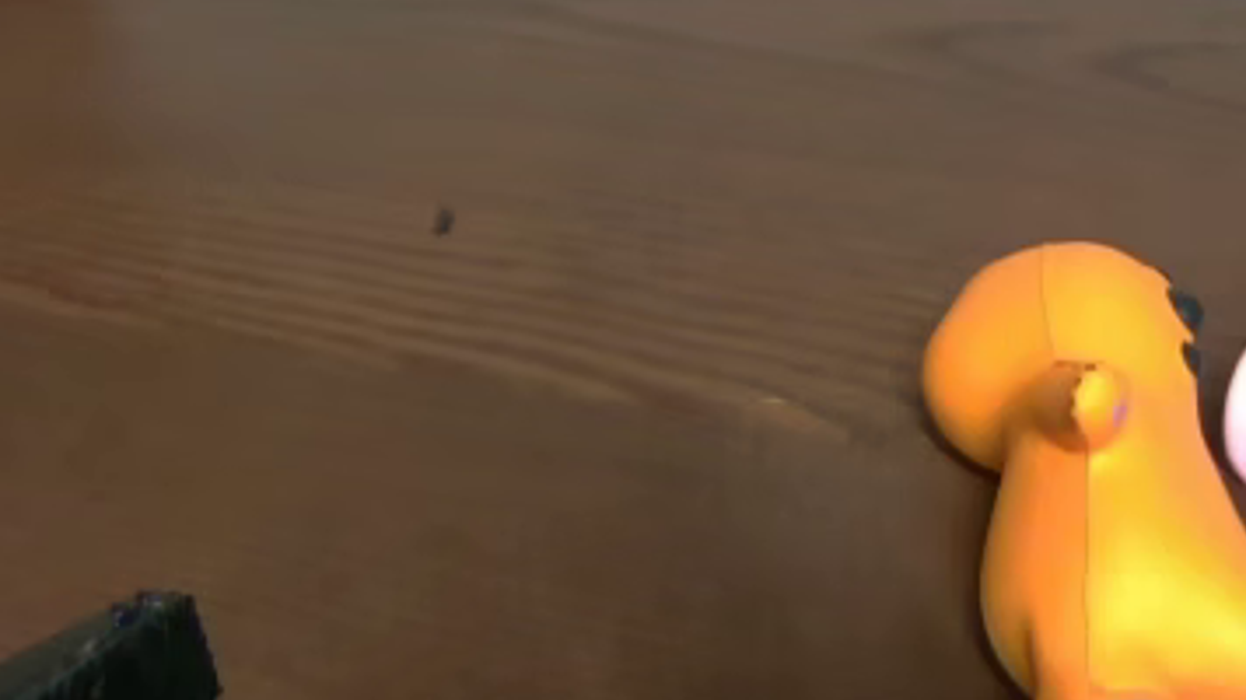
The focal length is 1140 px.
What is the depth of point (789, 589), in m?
0.285
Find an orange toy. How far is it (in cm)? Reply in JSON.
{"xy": [1146, 614], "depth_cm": 22.3}
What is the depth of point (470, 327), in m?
0.362
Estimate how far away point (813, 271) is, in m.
0.386
